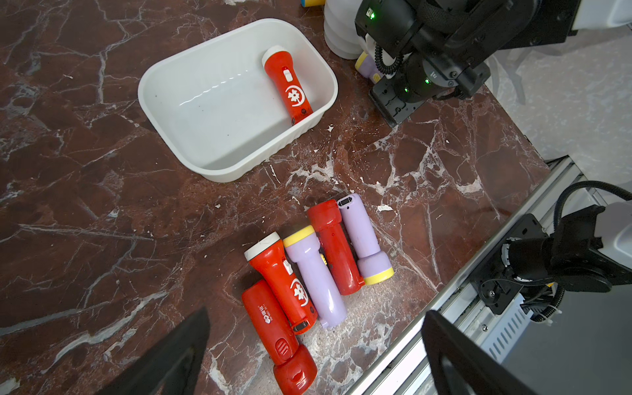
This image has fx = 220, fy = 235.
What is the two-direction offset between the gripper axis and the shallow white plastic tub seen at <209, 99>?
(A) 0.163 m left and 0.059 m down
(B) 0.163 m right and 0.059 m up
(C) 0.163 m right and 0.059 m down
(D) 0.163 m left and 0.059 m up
(D) 0.163 m left and 0.059 m up

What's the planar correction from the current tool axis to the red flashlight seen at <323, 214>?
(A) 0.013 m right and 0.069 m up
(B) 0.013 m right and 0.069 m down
(B) 0.013 m right and 0.069 m down

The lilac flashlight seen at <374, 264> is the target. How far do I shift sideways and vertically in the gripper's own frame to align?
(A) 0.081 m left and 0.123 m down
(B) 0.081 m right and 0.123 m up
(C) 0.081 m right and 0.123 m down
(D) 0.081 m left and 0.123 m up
(C) 0.081 m right and 0.123 m down

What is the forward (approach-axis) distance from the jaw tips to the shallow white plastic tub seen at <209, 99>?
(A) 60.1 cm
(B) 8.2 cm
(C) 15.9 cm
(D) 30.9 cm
(D) 30.9 cm

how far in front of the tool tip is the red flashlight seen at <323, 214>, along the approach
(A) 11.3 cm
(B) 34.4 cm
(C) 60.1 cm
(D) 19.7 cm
(D) 19.7 cm

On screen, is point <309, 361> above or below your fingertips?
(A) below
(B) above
(A) below

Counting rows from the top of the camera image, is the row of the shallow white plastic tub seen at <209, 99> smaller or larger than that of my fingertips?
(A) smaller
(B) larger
(A) smaller

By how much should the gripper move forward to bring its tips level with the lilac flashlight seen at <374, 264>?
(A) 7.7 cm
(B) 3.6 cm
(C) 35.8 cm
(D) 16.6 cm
(D) 16.6 cm

